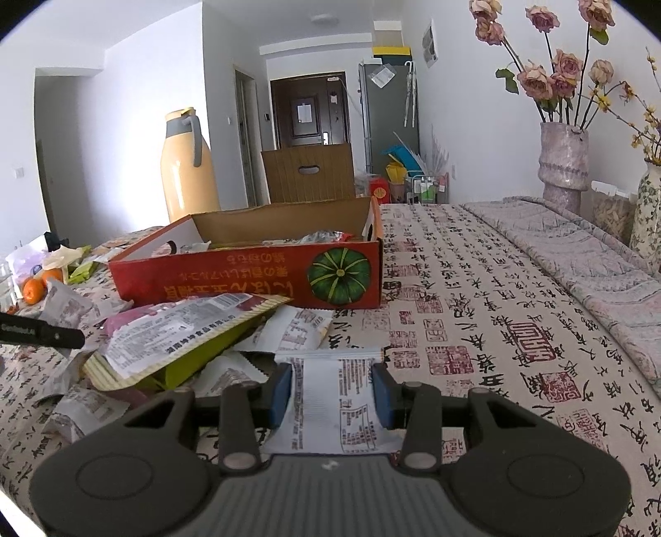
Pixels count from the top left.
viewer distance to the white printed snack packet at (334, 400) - 4.4 inches
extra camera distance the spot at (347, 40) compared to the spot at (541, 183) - 98.6 inches
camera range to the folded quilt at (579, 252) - 14.7 inches
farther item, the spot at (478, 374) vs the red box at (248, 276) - The red box at (248, 276)
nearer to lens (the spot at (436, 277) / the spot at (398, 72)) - The spot at (436, 277)
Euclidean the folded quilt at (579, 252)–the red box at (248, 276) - 19.2 inches
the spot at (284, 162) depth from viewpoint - 47.5 inches
